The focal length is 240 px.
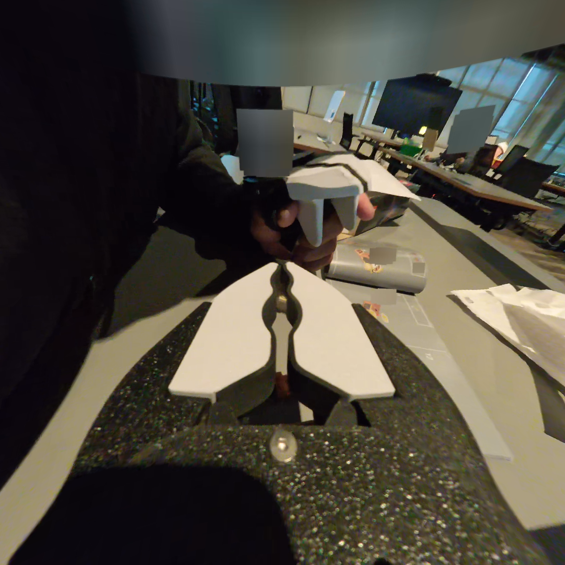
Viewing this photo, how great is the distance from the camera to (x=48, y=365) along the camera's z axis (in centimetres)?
16.5

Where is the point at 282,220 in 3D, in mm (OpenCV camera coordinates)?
(0, -50, 193)

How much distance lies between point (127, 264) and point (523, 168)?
11.954ft

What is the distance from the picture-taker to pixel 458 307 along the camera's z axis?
0.326 m

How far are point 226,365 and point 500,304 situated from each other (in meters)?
0.405

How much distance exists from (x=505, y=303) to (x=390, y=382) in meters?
0.375

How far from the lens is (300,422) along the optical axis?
0.169m

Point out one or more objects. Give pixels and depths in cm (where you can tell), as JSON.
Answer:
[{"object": "grey instruction booklet", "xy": [376, 272]}, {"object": "crumpled white bag", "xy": [519, 318], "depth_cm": 29.3}, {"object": "grey table", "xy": [489, 382], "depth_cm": 23.1}]

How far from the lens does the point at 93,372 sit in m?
0.168

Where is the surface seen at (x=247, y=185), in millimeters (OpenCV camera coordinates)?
(-31, -86, 209)

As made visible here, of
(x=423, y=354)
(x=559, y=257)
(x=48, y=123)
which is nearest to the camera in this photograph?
(x=48, y=123)

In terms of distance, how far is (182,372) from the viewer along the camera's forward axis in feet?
0.223

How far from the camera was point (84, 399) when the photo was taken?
0.504 feet

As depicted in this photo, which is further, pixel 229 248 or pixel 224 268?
pixel 229 248

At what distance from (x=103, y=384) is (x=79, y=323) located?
66 mm

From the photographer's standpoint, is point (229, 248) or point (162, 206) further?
point (162, 206)

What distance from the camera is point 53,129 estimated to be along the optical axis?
121 mm

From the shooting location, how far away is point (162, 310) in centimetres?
22.3
